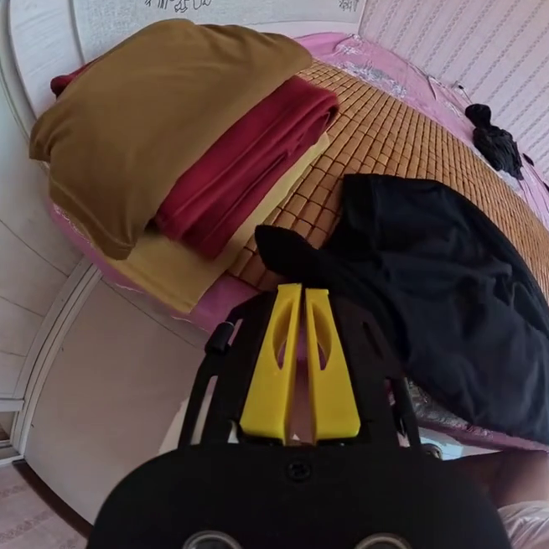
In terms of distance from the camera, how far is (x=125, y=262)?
0.20 m

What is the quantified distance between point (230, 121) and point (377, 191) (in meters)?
0.26

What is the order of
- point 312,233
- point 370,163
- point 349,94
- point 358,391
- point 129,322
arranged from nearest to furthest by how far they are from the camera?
point 358,391 < point 312,233 < point 370,163 < point 349,94 < point 129,322

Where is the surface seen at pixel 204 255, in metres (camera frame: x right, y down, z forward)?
(-0.066, -0.018, 0.218)

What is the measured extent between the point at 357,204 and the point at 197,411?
1.110ft

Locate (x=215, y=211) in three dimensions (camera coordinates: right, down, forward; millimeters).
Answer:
(-56, -59, 217)

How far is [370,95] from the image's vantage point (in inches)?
22.17

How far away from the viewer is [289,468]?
44 millimetres

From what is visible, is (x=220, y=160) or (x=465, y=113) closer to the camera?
(x=220, y=160)

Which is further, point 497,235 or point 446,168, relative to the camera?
point 446,168

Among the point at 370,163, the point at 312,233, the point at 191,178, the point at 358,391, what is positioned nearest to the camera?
the point at 358,391

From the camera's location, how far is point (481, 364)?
242mm

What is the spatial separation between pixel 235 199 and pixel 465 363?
36.1cm

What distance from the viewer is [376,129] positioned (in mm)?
467

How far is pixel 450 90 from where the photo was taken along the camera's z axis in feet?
3.13

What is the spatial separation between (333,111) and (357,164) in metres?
0.18

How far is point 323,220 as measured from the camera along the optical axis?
0.32 meters

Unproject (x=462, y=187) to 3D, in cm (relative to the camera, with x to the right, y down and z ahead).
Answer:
(46.2, -22.8, 44.7)

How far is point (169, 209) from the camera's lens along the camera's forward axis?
0.18 m

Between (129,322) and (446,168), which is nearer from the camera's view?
(446,168)

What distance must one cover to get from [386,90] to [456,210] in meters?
0.62

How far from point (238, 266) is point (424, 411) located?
32.1 cm

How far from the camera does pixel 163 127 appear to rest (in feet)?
0.52
